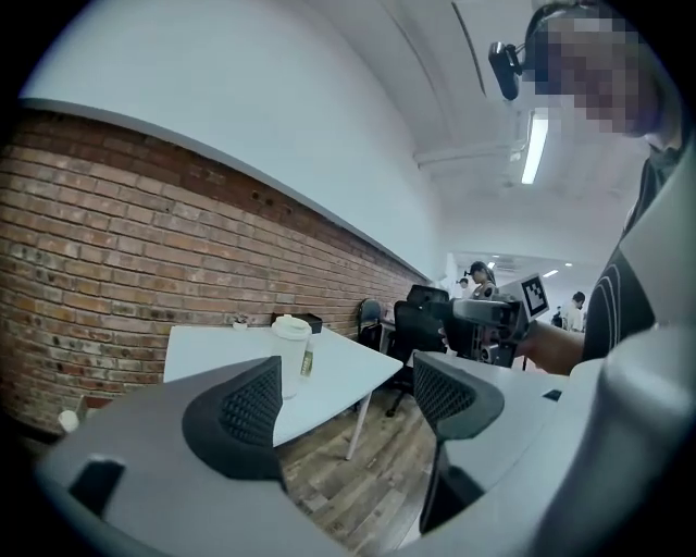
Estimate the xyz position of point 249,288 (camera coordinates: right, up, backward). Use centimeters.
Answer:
(-45.9, -5.0, -68.9)

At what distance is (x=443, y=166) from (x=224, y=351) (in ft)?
10.063

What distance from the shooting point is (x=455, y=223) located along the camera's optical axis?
2.760 meters

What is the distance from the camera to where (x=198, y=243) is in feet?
1.636

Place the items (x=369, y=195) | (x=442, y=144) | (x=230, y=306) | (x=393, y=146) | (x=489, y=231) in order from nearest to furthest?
(x=230, y=306) → (x=369, y=195) → (x=393, y=146) → (x=442, y=144) → (x=489, y=231)

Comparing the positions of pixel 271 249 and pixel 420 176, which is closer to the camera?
pixel 271 249

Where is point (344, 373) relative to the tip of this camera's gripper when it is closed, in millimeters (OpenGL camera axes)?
(-24, -268, -394)

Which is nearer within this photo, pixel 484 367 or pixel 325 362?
pixel 484 367

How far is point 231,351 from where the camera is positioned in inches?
17.91

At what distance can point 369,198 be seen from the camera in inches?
42.47

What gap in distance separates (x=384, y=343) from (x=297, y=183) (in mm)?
1537

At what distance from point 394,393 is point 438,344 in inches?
30.91

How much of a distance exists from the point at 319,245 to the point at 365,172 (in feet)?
2.006

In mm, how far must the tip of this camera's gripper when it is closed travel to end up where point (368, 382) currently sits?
462

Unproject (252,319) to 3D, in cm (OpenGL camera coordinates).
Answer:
(-46.4, -19.9, -71.4)

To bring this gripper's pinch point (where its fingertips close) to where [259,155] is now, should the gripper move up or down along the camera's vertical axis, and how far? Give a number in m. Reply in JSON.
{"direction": "up", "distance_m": 0.533}

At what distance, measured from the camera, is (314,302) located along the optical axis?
100.5 centimetres

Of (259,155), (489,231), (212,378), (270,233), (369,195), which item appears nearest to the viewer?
(212,378)

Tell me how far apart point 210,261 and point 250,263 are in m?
0.175

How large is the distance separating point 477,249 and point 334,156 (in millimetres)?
2945

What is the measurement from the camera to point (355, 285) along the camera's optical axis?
4.246 feet

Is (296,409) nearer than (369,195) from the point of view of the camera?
Yes

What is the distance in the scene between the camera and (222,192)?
1.743 feet

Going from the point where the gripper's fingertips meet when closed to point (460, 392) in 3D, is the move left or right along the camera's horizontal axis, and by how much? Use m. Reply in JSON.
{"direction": "right", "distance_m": 0.036}

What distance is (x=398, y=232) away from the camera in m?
1.497

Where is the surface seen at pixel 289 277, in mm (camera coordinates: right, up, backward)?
(-317, 1, -850)

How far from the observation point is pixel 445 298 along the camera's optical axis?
1.095 metres
